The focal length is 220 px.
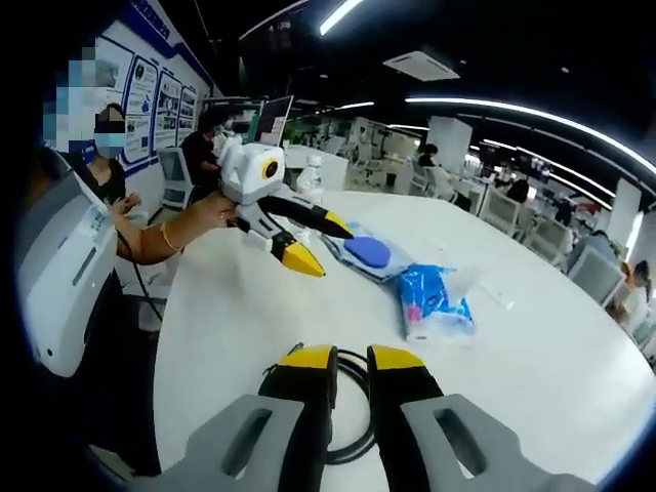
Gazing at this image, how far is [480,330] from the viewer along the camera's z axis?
0.971ft

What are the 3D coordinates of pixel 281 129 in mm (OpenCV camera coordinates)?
(-277, -489, 758)

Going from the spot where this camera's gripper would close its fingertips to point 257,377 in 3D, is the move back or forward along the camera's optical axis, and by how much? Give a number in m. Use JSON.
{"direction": "forward", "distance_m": 0.059}

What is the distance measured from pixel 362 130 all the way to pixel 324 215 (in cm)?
573.7

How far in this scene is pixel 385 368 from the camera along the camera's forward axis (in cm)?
8.4

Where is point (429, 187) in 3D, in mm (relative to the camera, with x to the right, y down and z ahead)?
(1276, -995, 3194)

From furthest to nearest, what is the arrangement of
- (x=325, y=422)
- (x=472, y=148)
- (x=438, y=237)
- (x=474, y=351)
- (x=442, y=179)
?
1. (x=472, y=148)
2. (x=442, y=179)
3. (x=438, y=237)
4. (x=474, y=351)
5. (x=325, y=422)

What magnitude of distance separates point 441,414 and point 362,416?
16.6 cm

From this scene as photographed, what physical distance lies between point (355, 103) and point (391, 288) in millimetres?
5948

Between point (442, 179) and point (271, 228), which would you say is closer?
point (271, 228)

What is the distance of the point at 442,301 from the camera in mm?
262

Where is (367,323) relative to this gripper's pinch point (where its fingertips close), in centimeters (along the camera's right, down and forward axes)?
(1.4, 4.7, 16.2)

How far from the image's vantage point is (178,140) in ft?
7.797

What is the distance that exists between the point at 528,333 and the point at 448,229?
492mm

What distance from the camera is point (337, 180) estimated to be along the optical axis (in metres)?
2.311

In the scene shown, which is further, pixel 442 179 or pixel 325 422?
pixel 442 179

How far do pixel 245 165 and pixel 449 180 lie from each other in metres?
3.470

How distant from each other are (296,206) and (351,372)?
227 mm

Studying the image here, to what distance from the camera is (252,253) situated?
0.387m

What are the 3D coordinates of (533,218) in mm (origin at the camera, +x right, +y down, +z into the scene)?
(2512, -423, 2165)

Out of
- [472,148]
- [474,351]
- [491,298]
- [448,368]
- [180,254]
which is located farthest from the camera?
[472,148]

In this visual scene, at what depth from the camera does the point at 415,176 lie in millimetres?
3601

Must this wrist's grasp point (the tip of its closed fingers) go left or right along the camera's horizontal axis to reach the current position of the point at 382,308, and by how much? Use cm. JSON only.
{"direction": "right", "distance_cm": 4.0}

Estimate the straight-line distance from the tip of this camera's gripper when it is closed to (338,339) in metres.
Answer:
0.143

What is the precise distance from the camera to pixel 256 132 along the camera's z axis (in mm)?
939

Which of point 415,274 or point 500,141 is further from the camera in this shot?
point 500,141

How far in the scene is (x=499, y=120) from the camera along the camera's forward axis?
11.680 ft
